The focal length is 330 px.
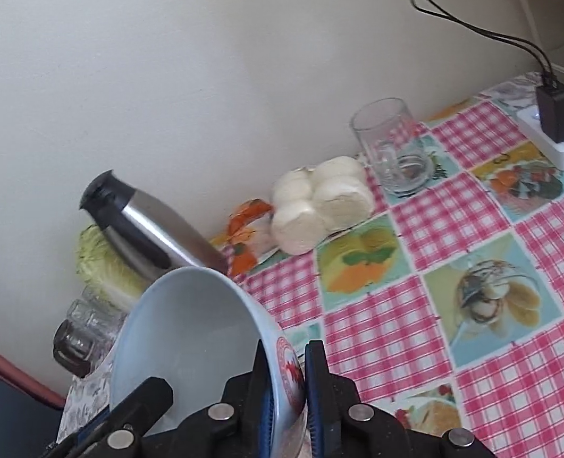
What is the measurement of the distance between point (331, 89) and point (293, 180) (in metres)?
0.195

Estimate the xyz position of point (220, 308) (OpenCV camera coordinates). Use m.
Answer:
(-0.030, 0.038, 0.152)

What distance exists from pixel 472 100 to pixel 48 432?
6.309 feet

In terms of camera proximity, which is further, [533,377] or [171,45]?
[171,45]

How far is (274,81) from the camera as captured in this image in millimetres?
525

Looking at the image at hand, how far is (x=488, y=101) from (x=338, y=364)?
18.67 inches

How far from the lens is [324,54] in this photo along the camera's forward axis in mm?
496

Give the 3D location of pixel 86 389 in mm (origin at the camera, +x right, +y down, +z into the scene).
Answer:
(-464, 365, 599)

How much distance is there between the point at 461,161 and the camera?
1.335ft

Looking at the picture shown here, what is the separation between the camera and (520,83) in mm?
427

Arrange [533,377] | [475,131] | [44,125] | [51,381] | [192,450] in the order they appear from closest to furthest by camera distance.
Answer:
[192,450]
[533,377]
[475,131]
[44,125]
[51,381]

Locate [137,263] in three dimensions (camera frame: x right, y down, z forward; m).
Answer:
(-0.234, 0.052, 0.492)

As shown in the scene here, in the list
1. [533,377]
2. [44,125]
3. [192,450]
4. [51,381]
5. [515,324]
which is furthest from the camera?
[51,381]

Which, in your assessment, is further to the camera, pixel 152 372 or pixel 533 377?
pixel 533 377

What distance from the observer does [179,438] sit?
0.063m

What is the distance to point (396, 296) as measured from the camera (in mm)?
331

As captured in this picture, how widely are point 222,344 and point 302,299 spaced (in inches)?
10.59

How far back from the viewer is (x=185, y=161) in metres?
0.607

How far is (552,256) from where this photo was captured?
24.0cm

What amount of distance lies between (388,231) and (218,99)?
1.205 feet

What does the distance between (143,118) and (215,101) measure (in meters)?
0.141

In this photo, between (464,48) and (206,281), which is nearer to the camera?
(206,281)

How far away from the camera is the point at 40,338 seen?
964 millimetres
